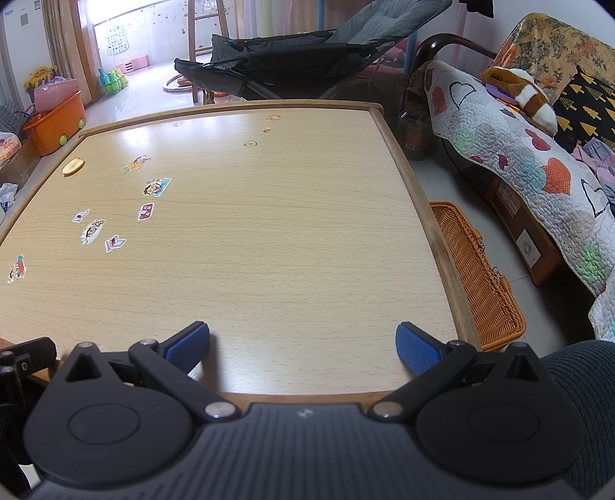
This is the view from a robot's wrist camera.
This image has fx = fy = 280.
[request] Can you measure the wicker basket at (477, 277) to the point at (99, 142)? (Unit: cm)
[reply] About 79.5 cm.
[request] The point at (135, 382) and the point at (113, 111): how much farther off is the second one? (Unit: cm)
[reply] 167.9 cm, approximately.
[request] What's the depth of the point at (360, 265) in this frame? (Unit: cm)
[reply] The camera is 18.6 cm from the point at (360, 265).
